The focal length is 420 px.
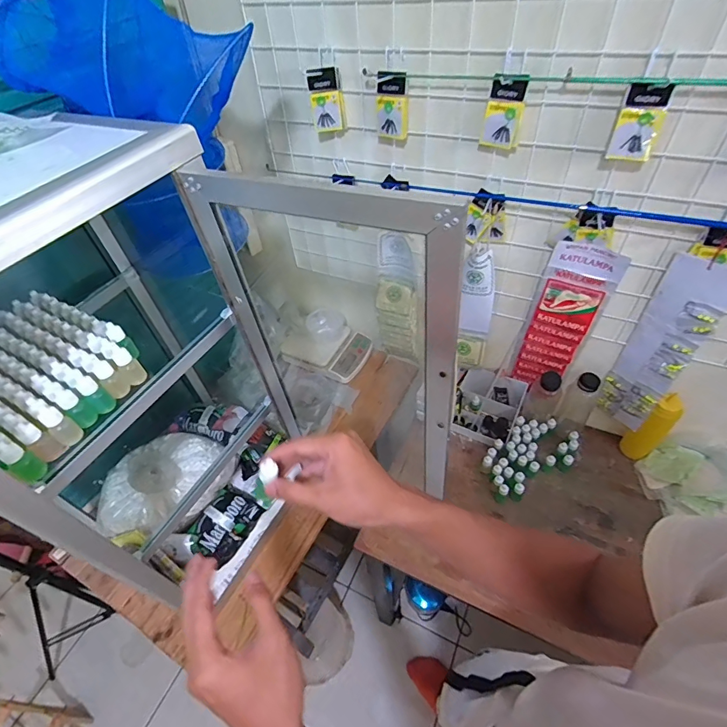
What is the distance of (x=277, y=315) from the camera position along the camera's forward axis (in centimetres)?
108.2

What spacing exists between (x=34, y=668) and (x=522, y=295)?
1952mm

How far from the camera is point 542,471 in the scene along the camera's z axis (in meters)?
0.935

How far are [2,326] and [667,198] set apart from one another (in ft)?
3.048

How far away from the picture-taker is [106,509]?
2.366 ft

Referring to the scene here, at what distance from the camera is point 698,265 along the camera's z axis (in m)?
0.639

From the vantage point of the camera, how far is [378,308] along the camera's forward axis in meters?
0.981

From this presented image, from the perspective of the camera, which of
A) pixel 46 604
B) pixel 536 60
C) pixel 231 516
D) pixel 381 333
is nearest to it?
pixel 536 60

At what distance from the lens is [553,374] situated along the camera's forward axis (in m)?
0.884

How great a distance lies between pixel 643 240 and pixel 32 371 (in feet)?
2.853

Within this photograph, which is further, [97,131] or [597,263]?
[597,263]

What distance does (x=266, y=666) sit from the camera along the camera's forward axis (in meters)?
0.345

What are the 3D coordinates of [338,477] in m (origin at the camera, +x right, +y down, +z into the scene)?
(-0.025, 0.112, 0.411)

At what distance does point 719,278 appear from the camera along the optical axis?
63.9 centimetres

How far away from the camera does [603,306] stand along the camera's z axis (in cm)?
77.1

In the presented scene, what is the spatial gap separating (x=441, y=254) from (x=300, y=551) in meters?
0.664

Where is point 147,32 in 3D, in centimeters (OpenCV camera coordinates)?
(-25.9, -39.7, 49.3)

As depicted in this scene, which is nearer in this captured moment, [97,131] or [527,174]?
[97,131]

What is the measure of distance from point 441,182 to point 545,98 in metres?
0.195

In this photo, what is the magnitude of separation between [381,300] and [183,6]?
64.2 cm

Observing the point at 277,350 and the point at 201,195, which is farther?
the point at 277,350

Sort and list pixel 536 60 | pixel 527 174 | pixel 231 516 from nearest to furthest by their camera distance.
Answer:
pixel 536 60 < pixel 527 174 < pixel 231 516

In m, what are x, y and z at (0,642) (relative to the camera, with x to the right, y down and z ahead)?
(-1.241, 0.954, 1.403)
